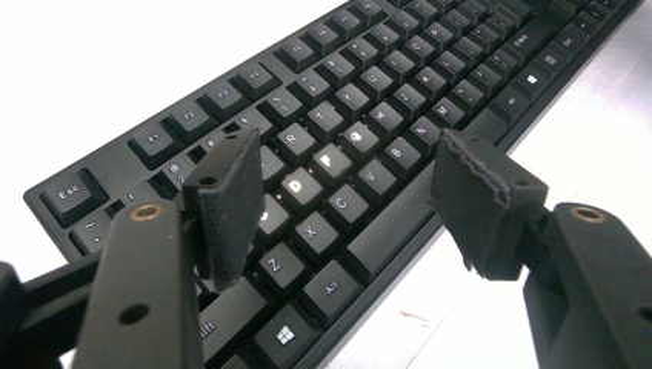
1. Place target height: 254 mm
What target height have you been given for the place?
The place target height is 254 mm.
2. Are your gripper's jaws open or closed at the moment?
Open, with a gap between
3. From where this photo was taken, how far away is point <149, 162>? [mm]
142 mm.
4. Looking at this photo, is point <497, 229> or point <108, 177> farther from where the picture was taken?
Point <108, 177>.
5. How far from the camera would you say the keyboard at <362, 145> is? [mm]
155 mm.
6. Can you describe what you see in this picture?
A black computer keyboard lies diagonally on a white surface, with the two dark padded fingers of my gripper in front of it.
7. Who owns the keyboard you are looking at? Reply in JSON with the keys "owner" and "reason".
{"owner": null, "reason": "The photo doesn't show who owns the keyboard, so I can't tell."}
